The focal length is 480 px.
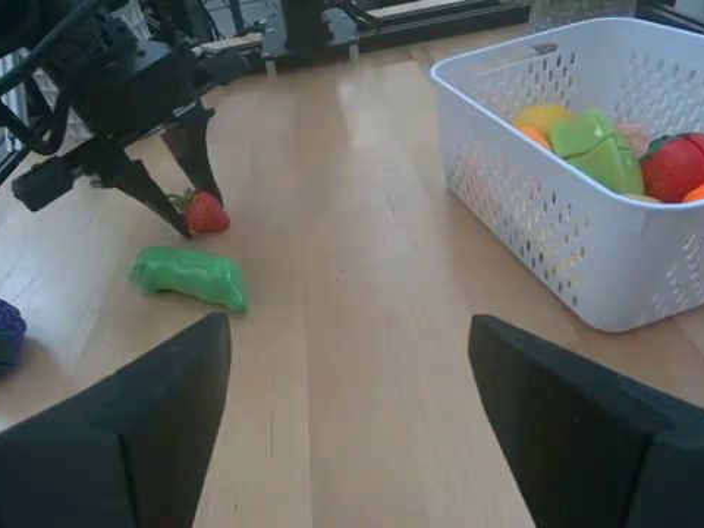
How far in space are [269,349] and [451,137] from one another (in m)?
0.183

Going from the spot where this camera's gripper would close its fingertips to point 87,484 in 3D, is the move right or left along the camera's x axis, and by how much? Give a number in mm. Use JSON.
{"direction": "left", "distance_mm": 26}

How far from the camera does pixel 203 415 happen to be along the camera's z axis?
0.080 metres

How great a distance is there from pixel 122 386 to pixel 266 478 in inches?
6.66

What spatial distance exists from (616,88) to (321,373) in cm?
29.2

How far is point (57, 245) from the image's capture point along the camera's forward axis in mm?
373

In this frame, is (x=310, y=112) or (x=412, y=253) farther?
(x=310, y=112)

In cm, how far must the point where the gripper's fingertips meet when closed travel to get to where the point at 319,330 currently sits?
16.8

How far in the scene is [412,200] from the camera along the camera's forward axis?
360 millimetres

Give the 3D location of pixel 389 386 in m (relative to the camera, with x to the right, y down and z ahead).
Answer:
(0.018, 0.062, 0.243)

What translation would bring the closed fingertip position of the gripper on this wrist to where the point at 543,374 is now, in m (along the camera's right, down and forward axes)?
(0.032, 0.002, -0.024)

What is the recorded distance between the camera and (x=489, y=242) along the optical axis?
1.036 feet

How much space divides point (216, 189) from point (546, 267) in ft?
0.780

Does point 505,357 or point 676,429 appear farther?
point 505,357

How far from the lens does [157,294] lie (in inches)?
12.39

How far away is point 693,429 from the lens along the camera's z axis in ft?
0.212

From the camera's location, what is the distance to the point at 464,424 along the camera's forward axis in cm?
22.4

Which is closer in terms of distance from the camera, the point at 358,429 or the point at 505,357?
the point at 505,357

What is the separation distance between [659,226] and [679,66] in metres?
0.183

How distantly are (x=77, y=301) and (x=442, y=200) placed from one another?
10.70 inches

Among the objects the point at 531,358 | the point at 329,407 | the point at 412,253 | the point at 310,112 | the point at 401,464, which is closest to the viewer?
the point at 531,358

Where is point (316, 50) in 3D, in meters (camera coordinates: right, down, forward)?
(-0.046, -0.269, 0.594)

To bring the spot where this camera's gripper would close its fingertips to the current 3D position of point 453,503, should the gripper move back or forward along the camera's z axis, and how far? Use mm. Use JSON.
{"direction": "forward", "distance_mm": 89}

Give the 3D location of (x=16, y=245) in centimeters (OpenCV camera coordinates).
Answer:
(-28.7, -1.6, 38.1)

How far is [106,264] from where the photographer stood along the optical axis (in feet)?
1.135

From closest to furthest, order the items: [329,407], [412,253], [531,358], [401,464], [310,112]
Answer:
1. [531,358]
2. [401,464]
3. [329,407]
4. [412,253]
5. [310,112]

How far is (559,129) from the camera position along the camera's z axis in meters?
0.311
